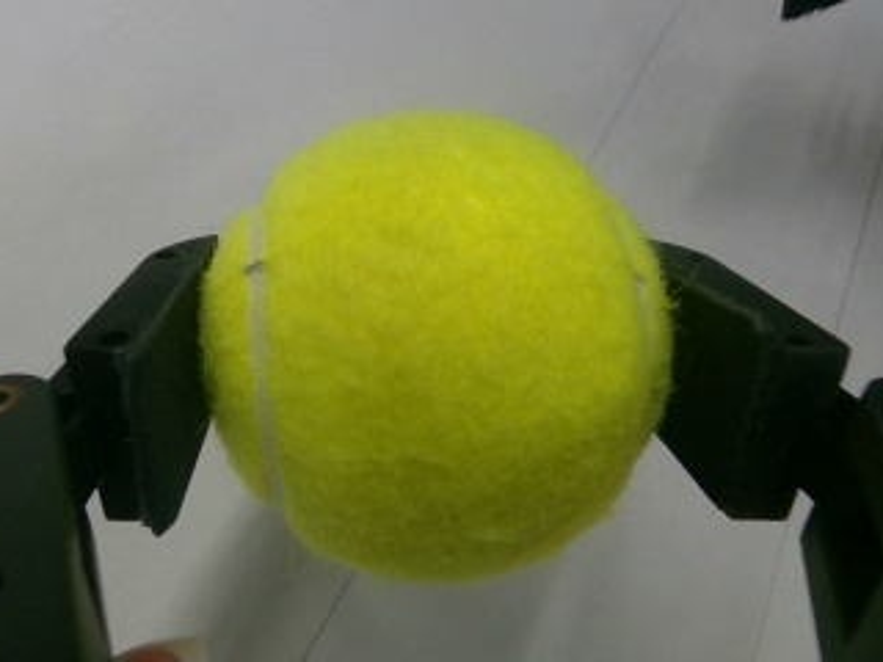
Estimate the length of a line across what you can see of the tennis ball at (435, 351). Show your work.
Real size ≈ 5.1 cm
Opposite edges: (435, 114), (435, 577)
Size in pixels = 577 - 114 = 463 px
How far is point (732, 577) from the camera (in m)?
0.151
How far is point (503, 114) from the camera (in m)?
0.212
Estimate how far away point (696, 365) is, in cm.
8.6
